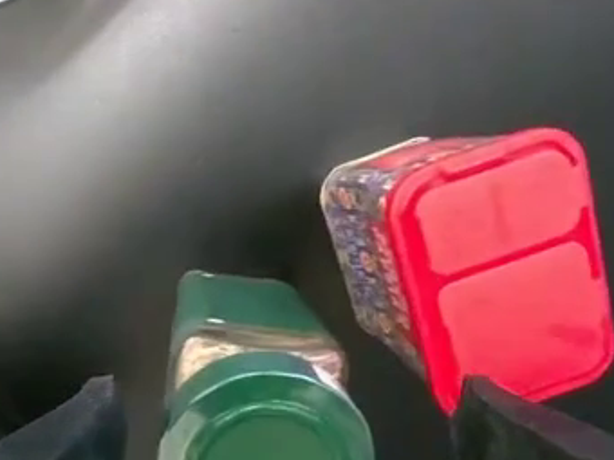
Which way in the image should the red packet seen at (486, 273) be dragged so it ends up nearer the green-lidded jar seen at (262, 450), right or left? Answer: left
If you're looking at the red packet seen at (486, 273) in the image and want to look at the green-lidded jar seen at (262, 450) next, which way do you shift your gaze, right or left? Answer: left
